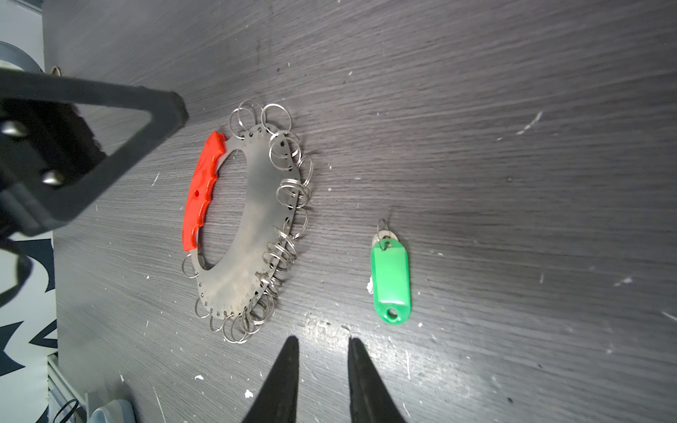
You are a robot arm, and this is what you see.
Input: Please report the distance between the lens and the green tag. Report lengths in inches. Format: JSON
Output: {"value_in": 5.6}
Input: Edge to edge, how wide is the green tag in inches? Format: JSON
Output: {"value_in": 0.9}
